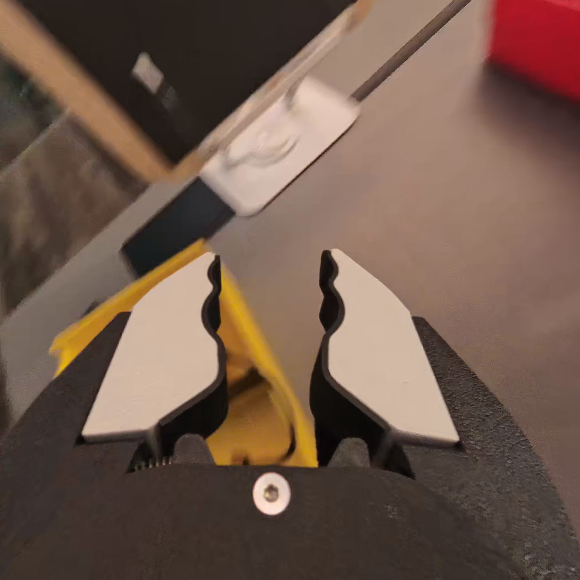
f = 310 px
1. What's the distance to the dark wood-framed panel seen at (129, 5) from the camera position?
Somewhere near 24 centimeters.
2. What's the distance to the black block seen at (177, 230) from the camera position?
Somewhere near 48 centimeters.
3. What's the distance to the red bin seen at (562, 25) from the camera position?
Somewhere near 31 centimeters.
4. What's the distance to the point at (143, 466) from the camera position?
Somewhere near 6 centimeters.
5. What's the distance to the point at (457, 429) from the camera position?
Somewhere near 7 centimeters.
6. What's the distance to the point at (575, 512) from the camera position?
Somewhere near 27 centimeters.
